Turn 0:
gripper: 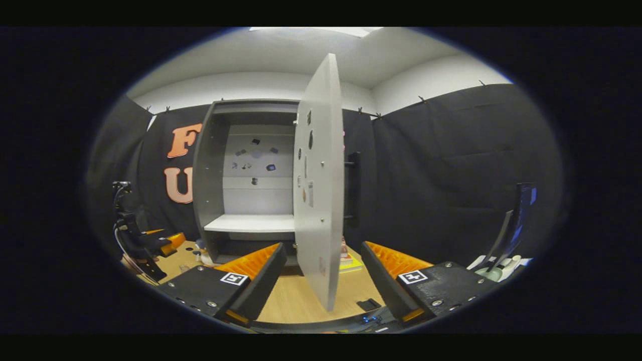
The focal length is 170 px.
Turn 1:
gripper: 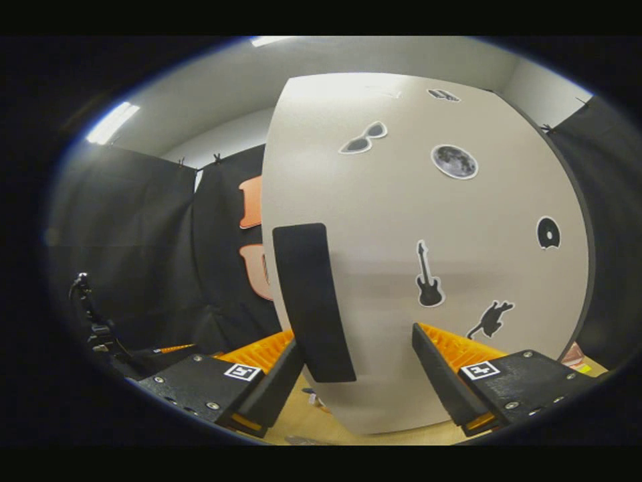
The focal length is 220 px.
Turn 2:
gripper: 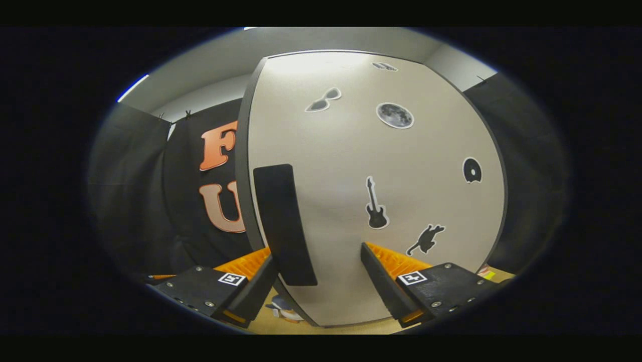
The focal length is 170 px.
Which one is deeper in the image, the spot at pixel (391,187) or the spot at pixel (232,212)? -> The spot at pixel (232,212).
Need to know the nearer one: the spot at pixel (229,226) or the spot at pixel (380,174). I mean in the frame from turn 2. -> The spot at pixel (380,174).
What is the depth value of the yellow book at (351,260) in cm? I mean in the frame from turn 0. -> 59.6 cm.
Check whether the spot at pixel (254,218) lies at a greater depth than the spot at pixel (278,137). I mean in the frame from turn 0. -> No.
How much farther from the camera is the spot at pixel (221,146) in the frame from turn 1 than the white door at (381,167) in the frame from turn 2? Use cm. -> 104.6 cm.
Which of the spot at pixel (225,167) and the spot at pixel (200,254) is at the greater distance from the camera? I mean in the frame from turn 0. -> The spot at pixel (225,167).
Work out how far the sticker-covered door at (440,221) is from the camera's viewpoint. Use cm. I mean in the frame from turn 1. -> 14.3 cm.
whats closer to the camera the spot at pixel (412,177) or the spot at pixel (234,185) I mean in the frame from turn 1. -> The spot at pixel (412,177).
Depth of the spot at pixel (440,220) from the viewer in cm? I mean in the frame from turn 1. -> 14.3 cm.
